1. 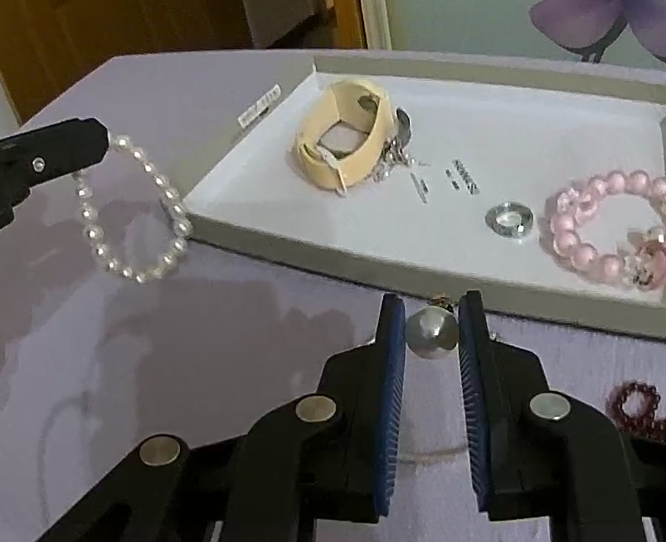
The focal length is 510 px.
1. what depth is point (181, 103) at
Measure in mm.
444
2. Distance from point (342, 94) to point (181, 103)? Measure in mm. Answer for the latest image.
197
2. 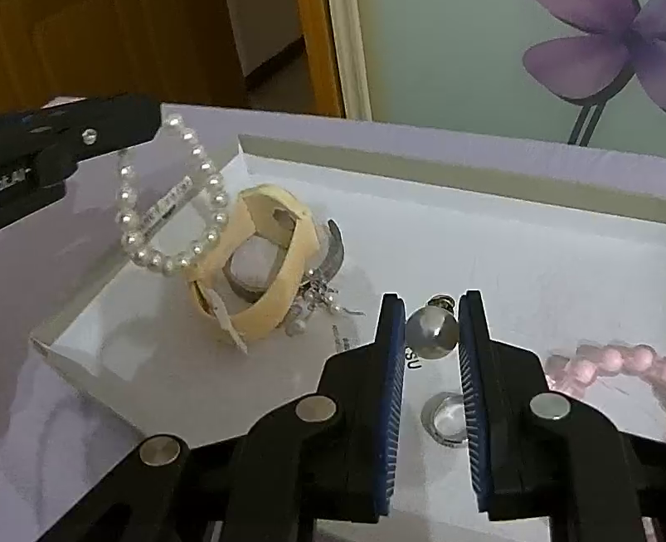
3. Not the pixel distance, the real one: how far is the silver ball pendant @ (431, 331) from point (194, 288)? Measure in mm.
139
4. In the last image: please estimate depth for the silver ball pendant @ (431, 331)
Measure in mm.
122
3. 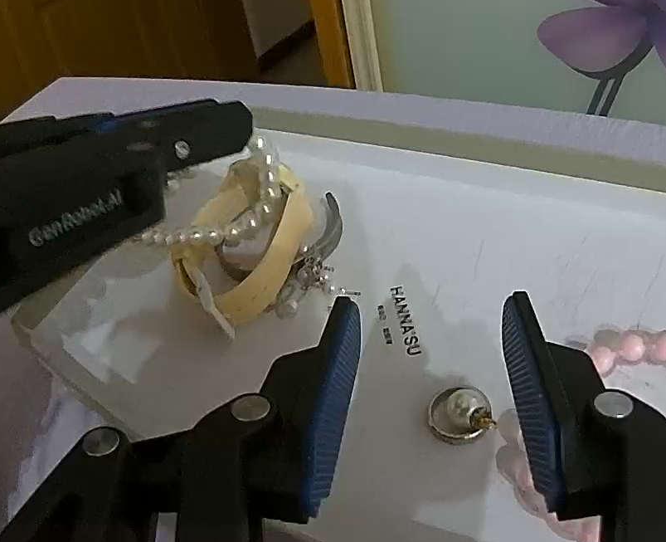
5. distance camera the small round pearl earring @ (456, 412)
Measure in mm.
165
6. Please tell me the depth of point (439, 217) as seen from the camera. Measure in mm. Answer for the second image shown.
269
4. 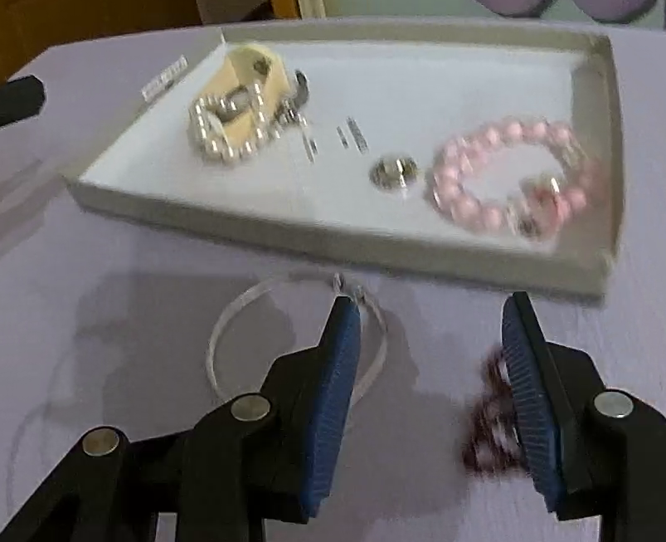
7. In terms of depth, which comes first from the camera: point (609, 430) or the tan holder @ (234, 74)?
point (609, 430)
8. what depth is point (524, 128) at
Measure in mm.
241
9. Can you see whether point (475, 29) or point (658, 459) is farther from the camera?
point (475, 29)
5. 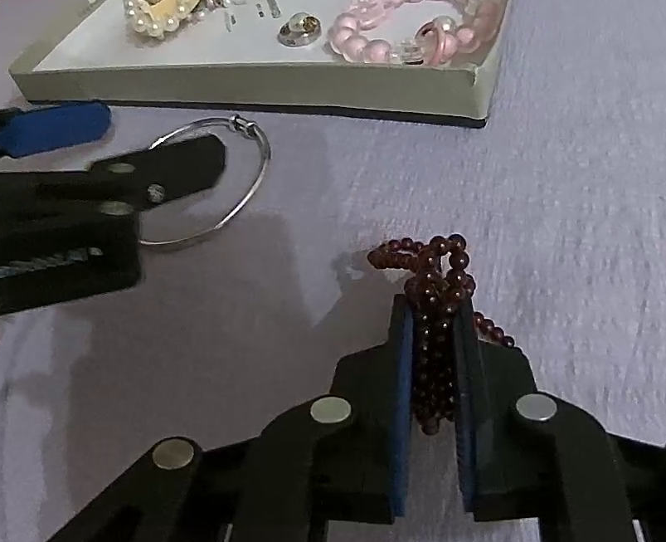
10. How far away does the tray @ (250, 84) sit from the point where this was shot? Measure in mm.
201
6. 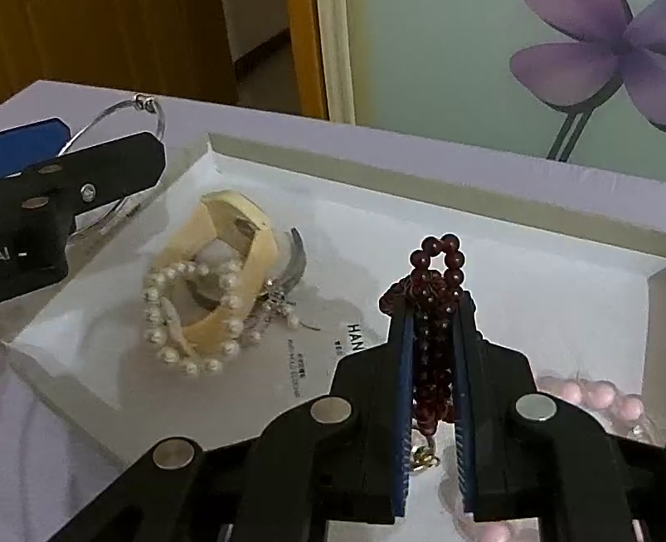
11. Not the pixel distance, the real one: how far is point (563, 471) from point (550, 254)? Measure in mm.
193
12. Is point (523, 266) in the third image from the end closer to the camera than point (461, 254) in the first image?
Yep
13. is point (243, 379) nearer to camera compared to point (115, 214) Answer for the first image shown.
Yep
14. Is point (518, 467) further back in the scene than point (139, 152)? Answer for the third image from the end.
Nope
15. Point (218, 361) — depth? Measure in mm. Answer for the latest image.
206
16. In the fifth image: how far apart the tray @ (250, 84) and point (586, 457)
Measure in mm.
185
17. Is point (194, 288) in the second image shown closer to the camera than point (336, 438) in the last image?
Nope
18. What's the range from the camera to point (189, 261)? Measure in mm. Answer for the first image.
289
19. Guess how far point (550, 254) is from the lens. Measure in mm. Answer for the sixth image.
238
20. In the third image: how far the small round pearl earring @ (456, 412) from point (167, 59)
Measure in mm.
1631
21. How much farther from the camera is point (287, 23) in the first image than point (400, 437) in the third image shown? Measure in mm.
2144
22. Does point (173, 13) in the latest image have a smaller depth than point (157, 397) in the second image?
Nope
